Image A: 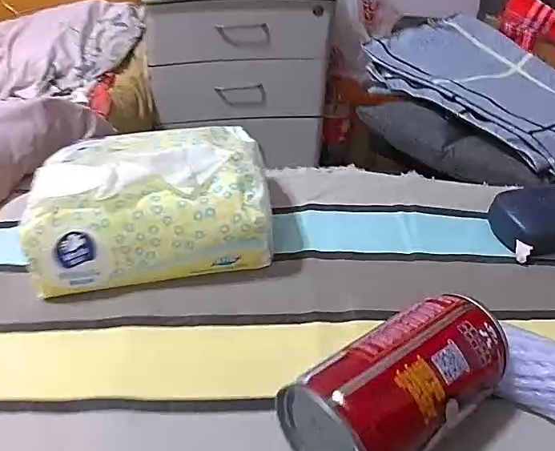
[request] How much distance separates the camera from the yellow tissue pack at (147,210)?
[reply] Maybe 0.241 metres.
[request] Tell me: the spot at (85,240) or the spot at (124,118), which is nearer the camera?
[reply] The spot at (85,240), I think.
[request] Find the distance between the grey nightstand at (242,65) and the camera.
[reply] That's 1.022 metres.
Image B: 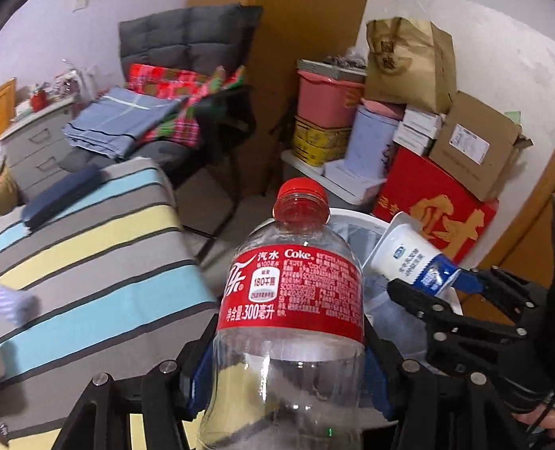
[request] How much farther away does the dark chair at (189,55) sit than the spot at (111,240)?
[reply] by 0.343 metres
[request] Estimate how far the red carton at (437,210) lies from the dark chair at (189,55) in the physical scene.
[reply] Approximately 0.914 metres.
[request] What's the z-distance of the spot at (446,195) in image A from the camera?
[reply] Approximately 0.343 metres.
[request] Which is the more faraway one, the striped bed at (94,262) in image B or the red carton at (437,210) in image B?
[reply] The red carton lies farther out.
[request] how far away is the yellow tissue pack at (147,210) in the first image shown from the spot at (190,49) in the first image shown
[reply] ~0.845 metres
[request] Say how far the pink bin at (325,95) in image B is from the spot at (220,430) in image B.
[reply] It comes to 0.917 metres.
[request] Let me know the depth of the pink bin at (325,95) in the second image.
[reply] The camera is 0.779 metres from the pink bin at (325,95) in the second image.
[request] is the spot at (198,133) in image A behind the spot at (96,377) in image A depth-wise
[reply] Yes.
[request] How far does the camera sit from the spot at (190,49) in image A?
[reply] 0.990 metres, roughly.
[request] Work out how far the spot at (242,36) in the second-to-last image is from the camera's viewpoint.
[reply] The camera is 0.986 metres from the spot at (242,36) in the second-to-last image.
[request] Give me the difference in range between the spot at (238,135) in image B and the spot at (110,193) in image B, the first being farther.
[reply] My estimate is 0.508 metres.
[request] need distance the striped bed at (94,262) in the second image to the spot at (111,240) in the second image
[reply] Looks like 0.033 metres.
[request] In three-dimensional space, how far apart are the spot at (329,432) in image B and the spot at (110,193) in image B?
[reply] Looks like 0.357 metres.
